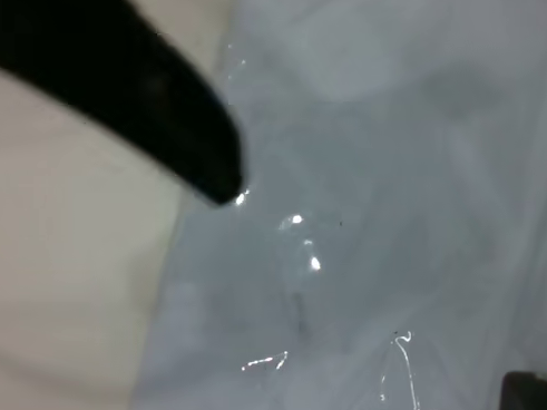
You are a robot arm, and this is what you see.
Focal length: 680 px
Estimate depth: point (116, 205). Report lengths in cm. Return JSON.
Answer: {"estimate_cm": 28.1}
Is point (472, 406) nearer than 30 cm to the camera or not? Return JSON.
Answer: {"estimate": true}
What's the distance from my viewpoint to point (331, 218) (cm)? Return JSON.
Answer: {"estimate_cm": 27.0}
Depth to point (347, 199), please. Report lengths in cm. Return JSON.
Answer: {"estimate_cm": 27.3}
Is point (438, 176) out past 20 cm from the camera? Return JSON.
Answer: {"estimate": true}
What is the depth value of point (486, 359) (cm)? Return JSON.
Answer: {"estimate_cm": 23.4}
